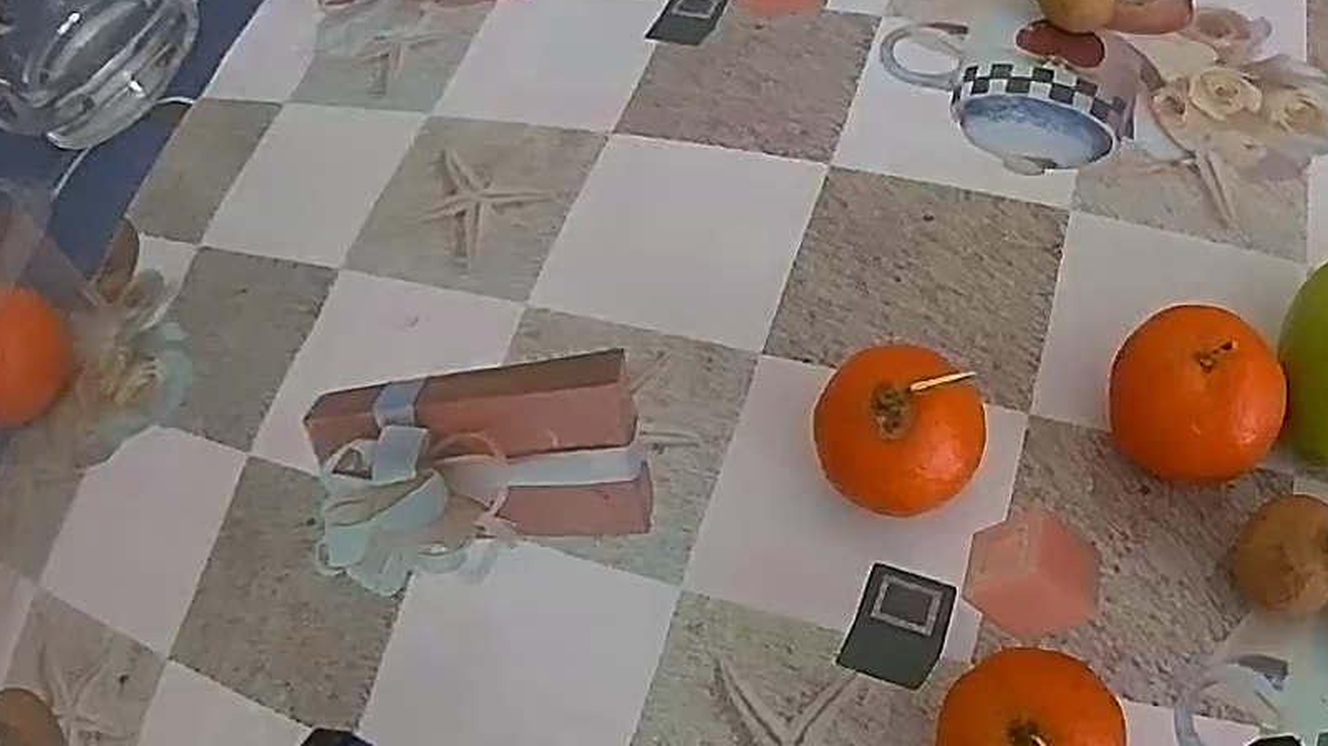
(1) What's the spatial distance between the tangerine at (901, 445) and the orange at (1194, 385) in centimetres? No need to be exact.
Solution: About 6 centimeters
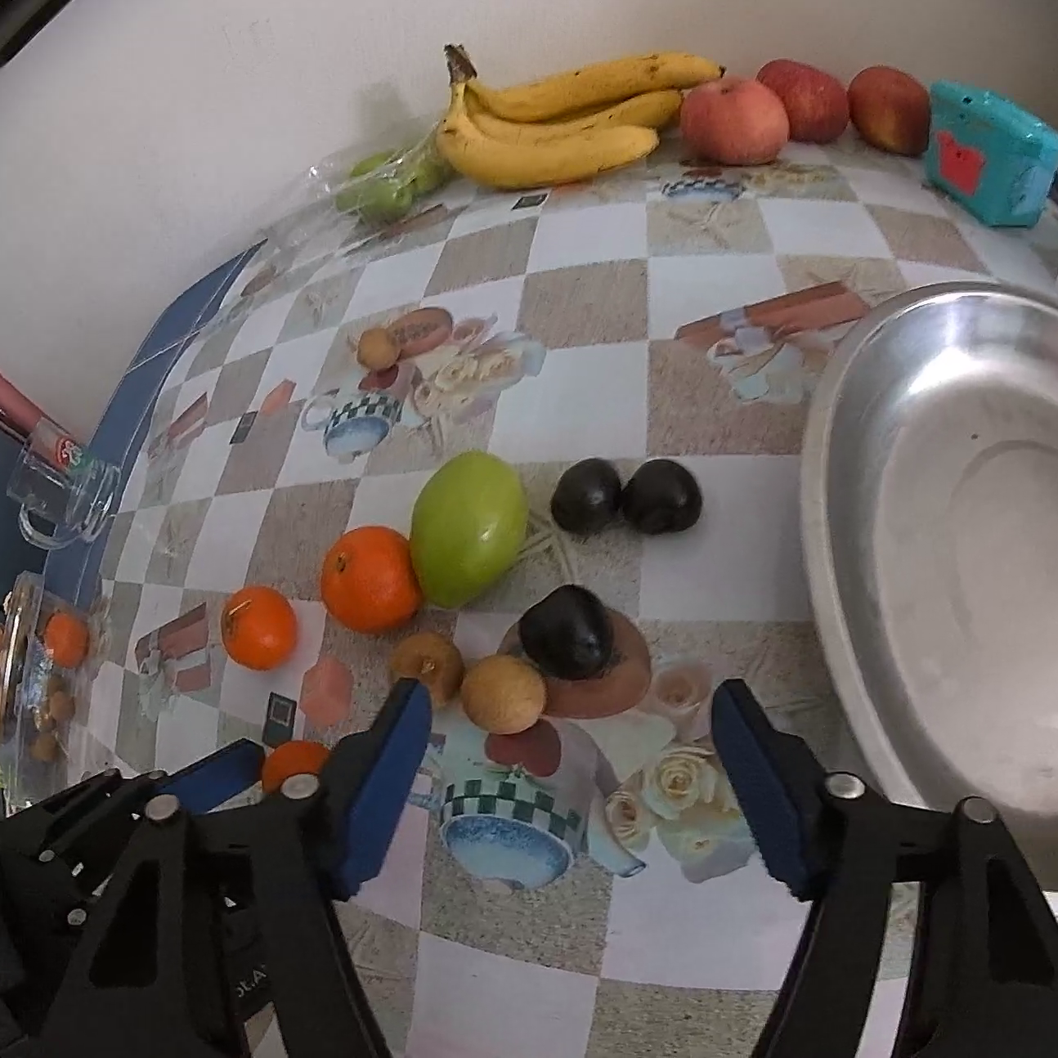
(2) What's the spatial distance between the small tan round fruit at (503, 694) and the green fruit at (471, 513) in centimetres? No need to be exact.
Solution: About 6 centimeters
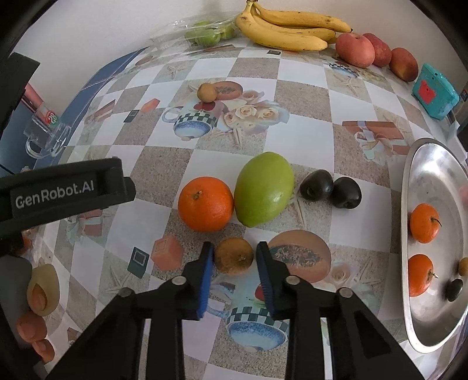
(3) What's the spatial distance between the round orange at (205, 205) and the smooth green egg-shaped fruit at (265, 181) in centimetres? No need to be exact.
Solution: About 4 centimeters
